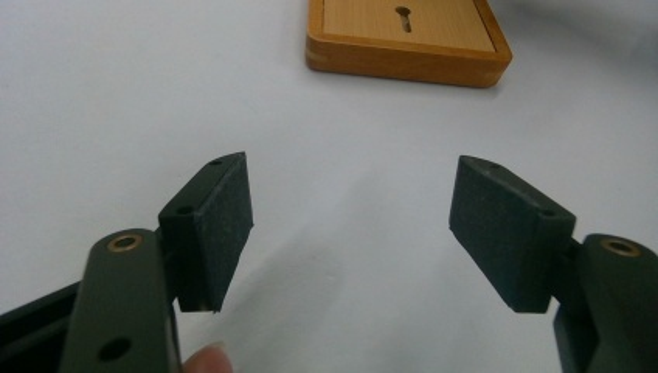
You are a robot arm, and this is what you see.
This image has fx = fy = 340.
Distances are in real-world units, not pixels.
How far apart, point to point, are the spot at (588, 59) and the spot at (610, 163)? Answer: Between the spot at (588, 59) and the spot at (610, 163), the distance is 0.102 meters.
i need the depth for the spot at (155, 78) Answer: The spot at (155, 78) lies at roughly 0.182 meters from the camera.
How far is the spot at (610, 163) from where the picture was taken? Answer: From where the picture was taken, the spot at (610, 163) is about 0.187 meters away.
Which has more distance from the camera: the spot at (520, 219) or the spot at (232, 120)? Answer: Given the spot at (232, 120) and the spot at (520, 219), the farther one from the lens is the spot at (232, 120).
